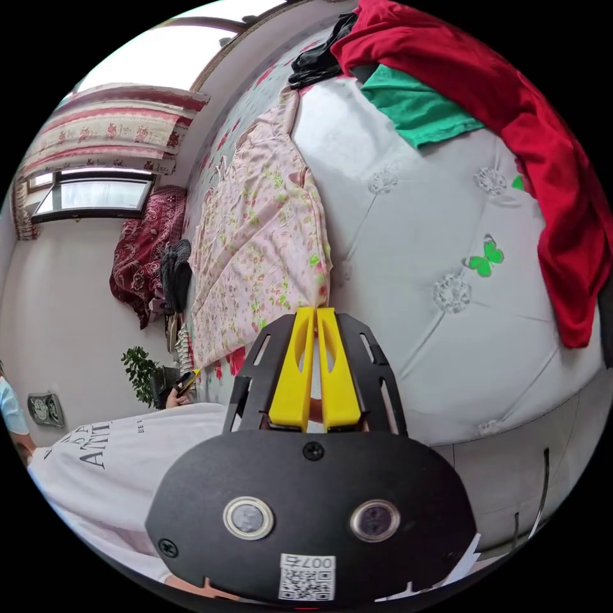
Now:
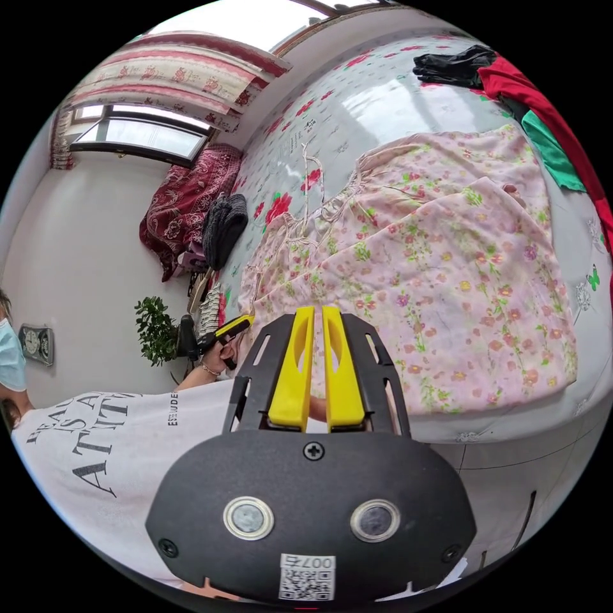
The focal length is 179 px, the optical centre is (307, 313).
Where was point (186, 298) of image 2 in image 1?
[165, 339]
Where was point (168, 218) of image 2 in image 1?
[132, 271]
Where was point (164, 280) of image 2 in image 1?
[142, 327]
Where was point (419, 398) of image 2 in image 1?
hidden
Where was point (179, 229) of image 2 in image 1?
[143, 279]
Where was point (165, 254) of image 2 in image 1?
[137, 303]
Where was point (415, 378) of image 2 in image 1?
hidden
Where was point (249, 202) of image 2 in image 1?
[192, 246]
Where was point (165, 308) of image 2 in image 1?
[146, 354]
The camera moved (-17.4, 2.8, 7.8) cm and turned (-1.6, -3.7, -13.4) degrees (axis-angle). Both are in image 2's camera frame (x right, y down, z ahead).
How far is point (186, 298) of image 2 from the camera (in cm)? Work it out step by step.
In image 1: (165, 339)
Lens distortion: too large to triangulate
Depth by eye ~ 122.8 cm
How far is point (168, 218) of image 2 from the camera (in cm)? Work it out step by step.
In image 1: (132, 271)
Lens distortion: too large to triangulate
Depth by eye ~ 87.9 cm
